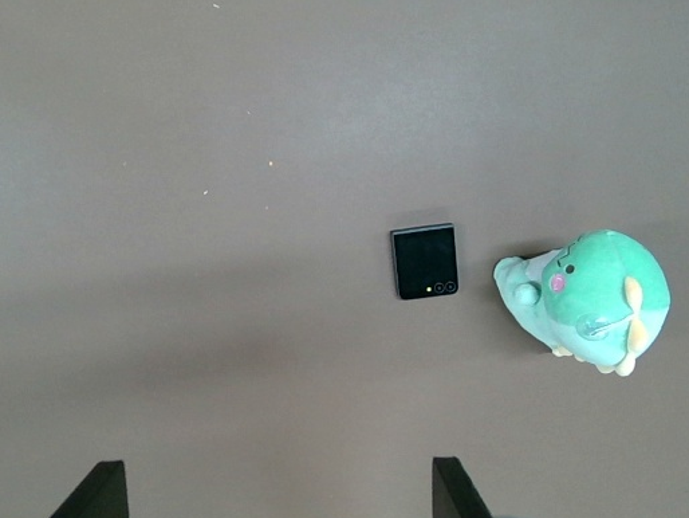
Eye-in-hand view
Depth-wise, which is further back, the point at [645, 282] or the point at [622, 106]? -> The point at [622, 106]
